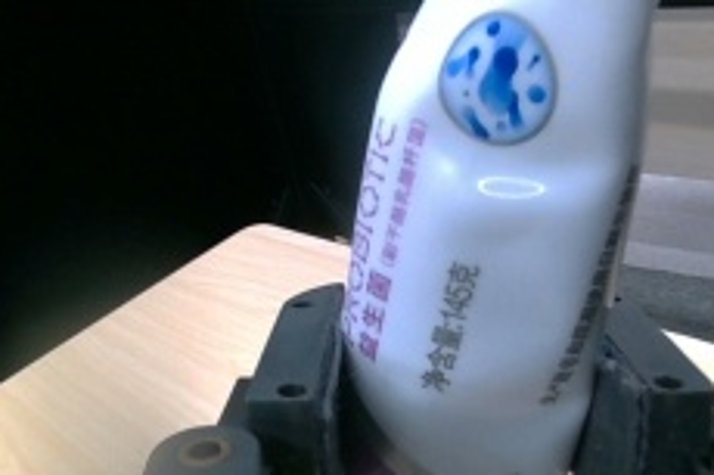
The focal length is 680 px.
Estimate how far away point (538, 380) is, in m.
0.078
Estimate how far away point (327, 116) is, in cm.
153.8
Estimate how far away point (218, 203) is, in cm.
154.0
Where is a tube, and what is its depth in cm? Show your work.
Location: (479, 312)
Edge pixels: (349, 276), (604, 315)
Apparent size = √((604 − 349)² + (315 − 276)²) = 258 px
Real size ≈ 3.0 cm
Depth = focal length × real size ÷ apparent size = 680 × 3.0 ÷ 258 = 7.9 cm
